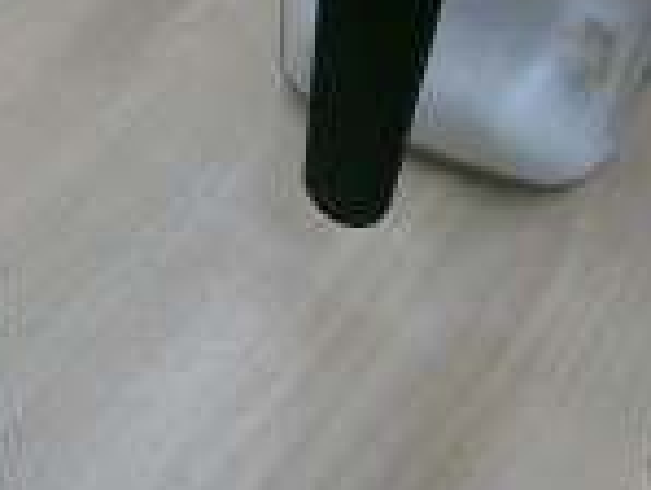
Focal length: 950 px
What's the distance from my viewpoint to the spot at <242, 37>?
222 millimeters
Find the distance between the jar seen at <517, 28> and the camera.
163 millimeters
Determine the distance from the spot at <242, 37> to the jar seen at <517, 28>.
79 millimeters
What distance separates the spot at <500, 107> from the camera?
177 millimeters
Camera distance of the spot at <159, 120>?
203 millimeters
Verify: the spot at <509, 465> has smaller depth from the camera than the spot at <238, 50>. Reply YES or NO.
YES
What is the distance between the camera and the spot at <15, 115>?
202 millimeters
